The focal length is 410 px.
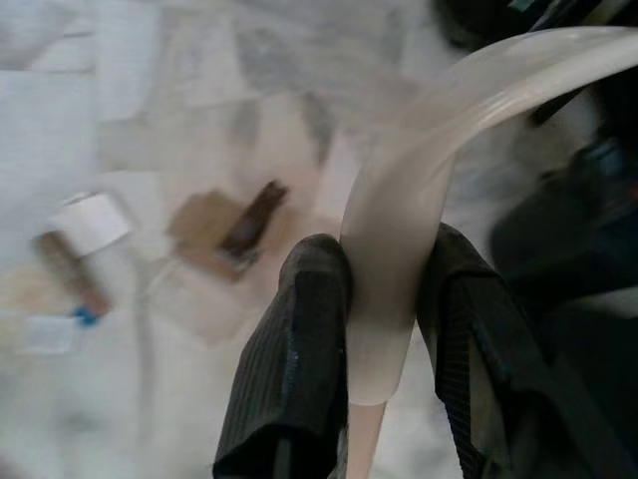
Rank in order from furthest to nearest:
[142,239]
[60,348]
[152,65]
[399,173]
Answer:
[152,65], [142,239], [60,348], [399,173]

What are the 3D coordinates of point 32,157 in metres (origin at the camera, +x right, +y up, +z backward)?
(-0.569, 0.152, -0.797)

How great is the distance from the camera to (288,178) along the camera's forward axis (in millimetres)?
912

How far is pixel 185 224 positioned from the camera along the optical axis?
0.81 meters

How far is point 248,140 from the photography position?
0.92 m

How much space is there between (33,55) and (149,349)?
0.68 metres

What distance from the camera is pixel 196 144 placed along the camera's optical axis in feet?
2.89

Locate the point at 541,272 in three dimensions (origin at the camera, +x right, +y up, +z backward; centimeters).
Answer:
(48.8, -8.6, -88.2)

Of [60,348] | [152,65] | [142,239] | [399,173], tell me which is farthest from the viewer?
[152,65]

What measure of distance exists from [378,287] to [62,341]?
0.74 m

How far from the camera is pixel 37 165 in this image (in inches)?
31.25

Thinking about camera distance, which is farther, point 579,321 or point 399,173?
point 579,321

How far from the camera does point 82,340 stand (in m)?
0.67

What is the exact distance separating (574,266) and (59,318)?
984 millimetres

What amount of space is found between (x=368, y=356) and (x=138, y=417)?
0.69 m

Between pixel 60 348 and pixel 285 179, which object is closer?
pixel 60 348

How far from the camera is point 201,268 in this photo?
789 millimetres

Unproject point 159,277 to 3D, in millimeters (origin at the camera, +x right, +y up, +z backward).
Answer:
(-302, -83, -761)

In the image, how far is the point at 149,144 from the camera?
854 mm

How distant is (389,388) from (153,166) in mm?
834

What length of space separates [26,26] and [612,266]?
1335 millimetres

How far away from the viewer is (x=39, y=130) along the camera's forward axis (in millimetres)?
814

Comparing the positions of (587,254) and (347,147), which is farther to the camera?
(347,147)
